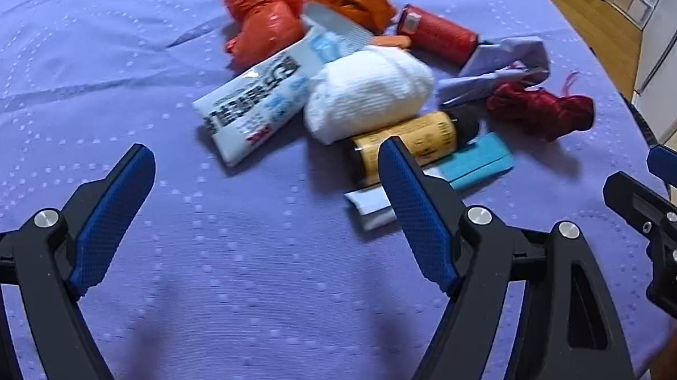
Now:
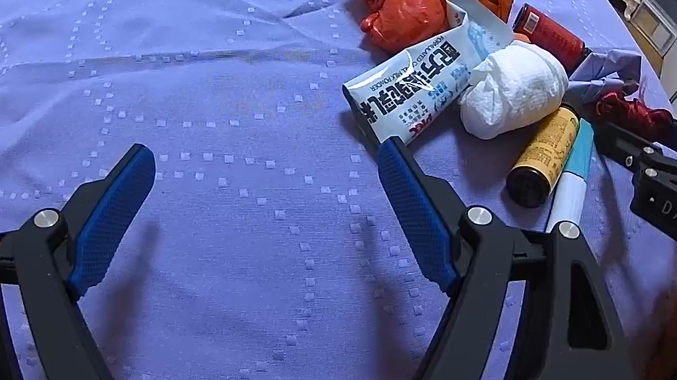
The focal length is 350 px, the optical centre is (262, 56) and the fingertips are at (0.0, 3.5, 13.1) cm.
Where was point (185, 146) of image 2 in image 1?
[77, 158]
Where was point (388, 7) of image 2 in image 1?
[246, 29]
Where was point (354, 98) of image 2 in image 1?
[201, 114]
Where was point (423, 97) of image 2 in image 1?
[261, 109]
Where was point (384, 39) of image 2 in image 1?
[239, 59]
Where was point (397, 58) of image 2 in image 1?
[245, 75]
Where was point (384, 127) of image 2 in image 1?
[224, 137]
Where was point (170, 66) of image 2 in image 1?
[74, 96]
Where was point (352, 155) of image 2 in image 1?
[202, 163]
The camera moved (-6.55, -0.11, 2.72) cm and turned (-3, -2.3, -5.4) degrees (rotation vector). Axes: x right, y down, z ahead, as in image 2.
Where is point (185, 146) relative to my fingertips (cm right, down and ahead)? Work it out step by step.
Match in image 1: (77, 158)
Lens distortion: too large to triangulate
Depth by eye ≈ 14.5 cm
Right of the camera ≈ -3.3 cm
Down from the camera ≈ 3.9 cm
Offset = (right, down, depth) − fingertips = (-3.3, 3.9, 14.5) − (0.0, 3.5, 13.1) = (-3.3, 0.4, 1.4) cm
Between the fingers? maybe
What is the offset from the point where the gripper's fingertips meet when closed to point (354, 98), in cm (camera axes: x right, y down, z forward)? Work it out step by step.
Match in image 1: (201, 114)
Lens distortion: small
With the camera's turn undone = (201, 114) rotated by (3, 2.3, 5.4) degrees = (211, 90)
Parallax in x = 211 − 354 = -143 px
Pixels from centre = 211 − 262 = -51 px
Depth = (focal length × move right − pixels from centre × move ahead) ÷ parallax = (350 × (-6.55) − (-51) × 2.72) ÷ (-143) = (-2292.5 − (-138.72)) ÷ (-143) = -2153.78 ÷ (-143) = 15.1 cm
Right of the camera ≈ 4.1 cm
Down from the camera ≈ 1.9 cm
Offset = (right, down, depth) − fingertips = (4.1, 1.9, 15.1) − (0.0, 3.5, 13.1) = (4.1, -1.6, 2.0) cm
Between the fingers? no
